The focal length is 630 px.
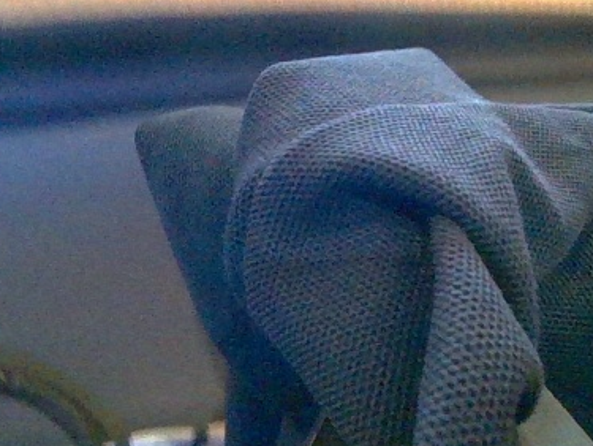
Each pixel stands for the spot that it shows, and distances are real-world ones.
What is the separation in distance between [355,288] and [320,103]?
0.106 ft

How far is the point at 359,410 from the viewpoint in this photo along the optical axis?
0.066 m

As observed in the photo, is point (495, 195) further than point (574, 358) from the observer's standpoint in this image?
No

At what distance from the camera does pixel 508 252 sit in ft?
0.221

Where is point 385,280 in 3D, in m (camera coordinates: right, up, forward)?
(0.010, -0.006, 0.067)

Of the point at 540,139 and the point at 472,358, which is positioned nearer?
the point at 472,358

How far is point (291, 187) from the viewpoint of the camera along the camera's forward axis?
7.0 cm

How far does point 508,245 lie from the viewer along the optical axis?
0.222 feet

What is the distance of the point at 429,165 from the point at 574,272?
5.1 centimetres

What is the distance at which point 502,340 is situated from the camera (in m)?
0.062

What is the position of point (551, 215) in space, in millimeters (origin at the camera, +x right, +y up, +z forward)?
(37, 1, 88)

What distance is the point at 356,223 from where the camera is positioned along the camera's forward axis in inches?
2.75

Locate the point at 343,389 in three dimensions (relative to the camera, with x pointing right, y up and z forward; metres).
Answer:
(0.005, -0.017, 0.066)

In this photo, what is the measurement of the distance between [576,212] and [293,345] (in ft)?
0.177

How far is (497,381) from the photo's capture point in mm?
60

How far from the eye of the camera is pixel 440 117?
0.252ft

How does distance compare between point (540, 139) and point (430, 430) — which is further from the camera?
point (540, 139)

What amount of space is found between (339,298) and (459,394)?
16mm

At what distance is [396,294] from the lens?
0.219 ft

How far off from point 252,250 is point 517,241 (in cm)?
3.0

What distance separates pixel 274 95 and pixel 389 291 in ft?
0.132
